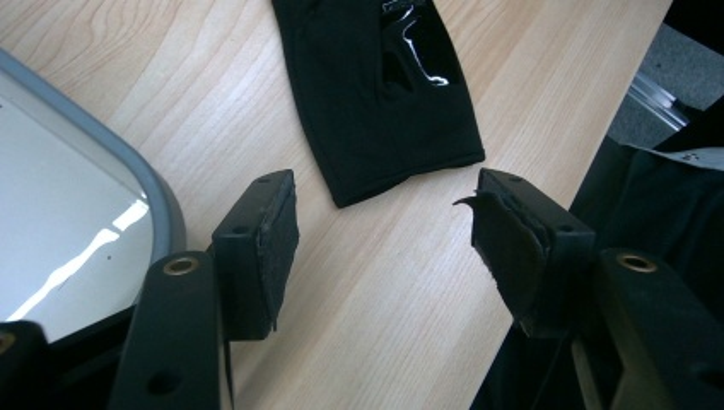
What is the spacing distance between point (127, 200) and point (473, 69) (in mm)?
216

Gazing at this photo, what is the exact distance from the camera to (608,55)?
0.866ft

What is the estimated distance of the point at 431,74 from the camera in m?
0.217

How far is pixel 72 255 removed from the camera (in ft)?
0.554

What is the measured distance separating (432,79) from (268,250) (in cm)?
17.1

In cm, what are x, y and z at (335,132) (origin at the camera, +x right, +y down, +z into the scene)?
(-1.3, -3.8, 19.8)

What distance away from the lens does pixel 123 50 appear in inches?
7.86

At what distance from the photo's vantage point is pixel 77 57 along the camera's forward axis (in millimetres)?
194

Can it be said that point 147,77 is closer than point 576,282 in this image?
No

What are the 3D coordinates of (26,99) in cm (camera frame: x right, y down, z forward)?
(-16.6, -5.2, 18.2)

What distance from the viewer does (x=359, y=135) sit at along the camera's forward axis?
0.200 m

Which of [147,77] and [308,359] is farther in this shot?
[147,77]

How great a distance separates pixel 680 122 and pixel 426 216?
1.255m

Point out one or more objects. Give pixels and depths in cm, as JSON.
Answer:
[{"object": "grey plastic bin", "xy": [128, 161], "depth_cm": 10.0}]

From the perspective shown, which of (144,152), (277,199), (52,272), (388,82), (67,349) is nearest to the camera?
(67,349)

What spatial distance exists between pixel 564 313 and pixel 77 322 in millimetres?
191

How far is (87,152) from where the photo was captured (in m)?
0.182

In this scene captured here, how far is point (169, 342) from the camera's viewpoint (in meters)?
0.055
